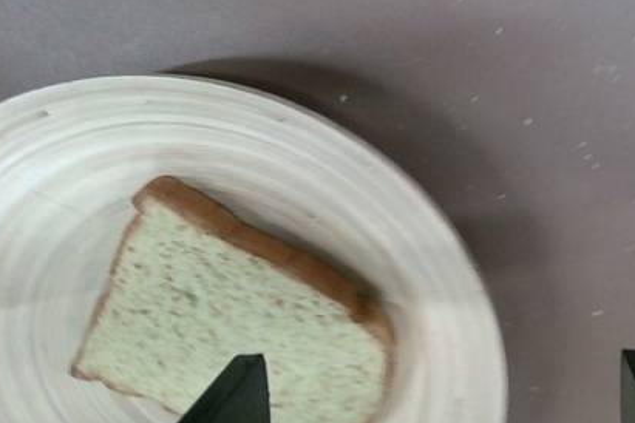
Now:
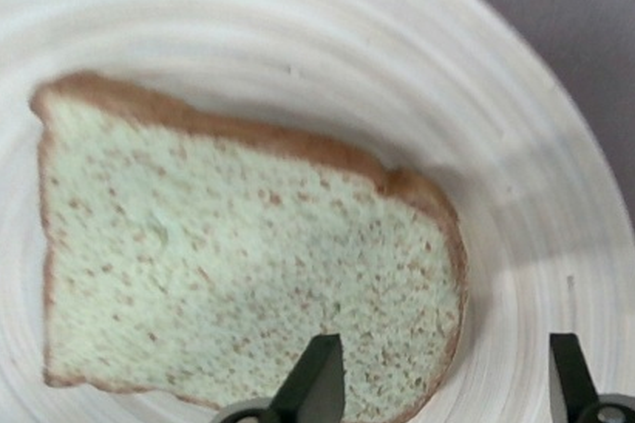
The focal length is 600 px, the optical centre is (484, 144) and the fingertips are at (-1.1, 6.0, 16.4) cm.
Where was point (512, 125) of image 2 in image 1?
[447, 299]
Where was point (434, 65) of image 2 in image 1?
[409, 249]
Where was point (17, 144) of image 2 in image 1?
[105, 207]
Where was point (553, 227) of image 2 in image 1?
[457, 366]
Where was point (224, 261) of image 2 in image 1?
[231, 330]
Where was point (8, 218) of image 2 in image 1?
[79, 252]
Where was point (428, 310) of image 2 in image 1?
[359, 397]
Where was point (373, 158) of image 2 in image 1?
[351, 286]
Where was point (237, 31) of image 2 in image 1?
[285, 185]
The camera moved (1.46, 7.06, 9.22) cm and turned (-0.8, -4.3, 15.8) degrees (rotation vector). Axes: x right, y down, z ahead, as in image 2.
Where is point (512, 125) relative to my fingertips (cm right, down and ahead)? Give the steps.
Match in image 1: (447, 299)
Lens distortion: small
Without the rotation = (447, 299) rotated by (0.8, 4.3, -15.8) degrees = (534, 288)
Disparity in y = 288 − 125 = 163 px
Pixels from centre = 288 − 144 = 144 px
Depth = (focal length × move down − pixels from centre × move ahead) ÷ disparity = (600 × 7.06 − 144 × 9.22) ÷ 163 = (4236 − 1327.68) ÷ 163 = 2908.32 ÷ 163 = 17.8 cm
Right of the camera = (x − centre x) × depth ÷ focal length = (512 − 484) × 17.8 ÷ 600 = 0.8 cm
Down from the camera = (y − centre y) × depth ÷ focal length = (125 − 144) × 17.8 ÷ 600 = -0.6 cm
Offset = (right, down, depth) − fingertips = (0.8, -0.6, 17.8) − (-1.1, 6.0, 16.4) = (1.9, -6.6, 1.4) cm
If I closed now, would that point be between the fingertips? no
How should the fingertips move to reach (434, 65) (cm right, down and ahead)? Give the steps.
Match in image 1: (409, 249)
Lens distortion: small
Without the rotation = (409, 249) rotated by (0.8, 4.3, -15.8) degrees = (484, 250)
Disparity in y = 250 − 65 = 185 px
Pixels from centre = 250 − 144 = 106 px
Depth = (focal length × move down − pixels from centre × move ahead) ÷ disparity = (600 × 7.06 − 106 × 9.22) ÷ 185 = (4236 − 977.32) ÷ 185 = 3258.68 ÷ 185 = 17.6 cm
Right of the camera = (x − centre x) × depth ÷ focal length = (434 − 484) × 17.6 ÷ 600 = -1.5 cm
Down from the camera = (y − centre y) × depth ÷ focal length = (65 − 144) × 17.6 ÷ 600 = -2.3 cm
Offset = (right, down, depth) − fingertips = (-1.5, -2.3, 17.6) − (-1.1, 6.0, 16.4) = (-0.4, -8.3, 1.2) cm
If I closed now, would that point be between the fingertips? no
